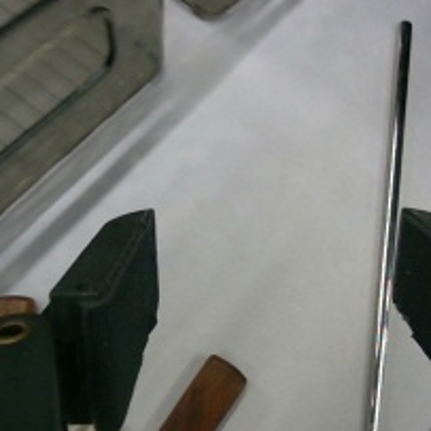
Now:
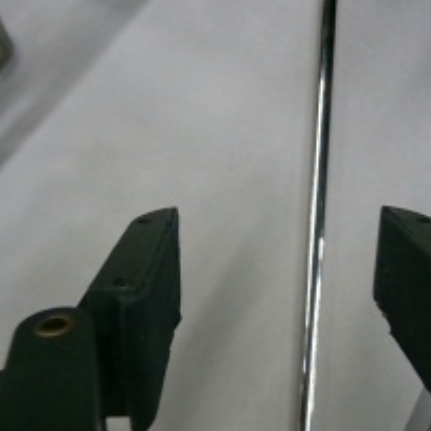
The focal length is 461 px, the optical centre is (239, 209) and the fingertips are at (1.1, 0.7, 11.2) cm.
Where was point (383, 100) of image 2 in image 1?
out of view
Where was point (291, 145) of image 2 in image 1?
[372, 156]
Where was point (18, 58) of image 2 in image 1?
[165, 70]
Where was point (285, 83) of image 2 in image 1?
[367, 110]
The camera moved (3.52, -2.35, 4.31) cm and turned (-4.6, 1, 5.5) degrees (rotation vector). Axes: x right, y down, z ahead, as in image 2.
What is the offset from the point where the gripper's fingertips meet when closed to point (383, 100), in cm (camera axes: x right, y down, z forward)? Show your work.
Match in image 1: out of view, so can't triangulate
Estimated depth ~ 18.1 cm
Right of the camera = (x - centre x) * depth / focal length = (383 - 239) * 18.1 / 461 = 5.7 cm
Down from the camera = (y - centre y) * depth / focal length = (100 - 209) * 18.1 / 461 = -4.3 cm
From the fingertips = (right, down, depth) - fingertips = (5.7, -4.3, 18.1) - (1.1, 0.7, 11.2) = (4.6, -5.0, 6.9) cm
Between the fingers? no
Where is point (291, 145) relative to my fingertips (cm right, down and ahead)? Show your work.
Match in image 1: (372, 156)
Lens distortion: small
Corrected for the turn = (372, 156) rotated by (4.6, -1, -5.5) degrees = (358, 106)
Parallax in x = 358 - 291 = 67 px
Pixels from centre = 358 - 239 = 119 px
Depth = (focal length * move right - pixels from centre * move ahead) / parallax = (461 * 3.52 - 119 * 4.31) / 67 = (1622.72 - 512.89) / 67 = 1109.83 / 67 = 16.6 cm
Right of the camera = (x - centre x) * depth / focal length = (291 - 239) * 16.6 / 461 = 1.9 cm
Down from the camera = (y - centre y) * depth / focal length = (145 - 209) * 16.6 / 461 = -2.3 cm
From the fingertips = (right, down, depth) - fingertips = (1.9, -2.3, 16.6) - (1.1, 0.7, 11.2) = (0.8, -3.0, 5.4) cm
Between the fingers? no
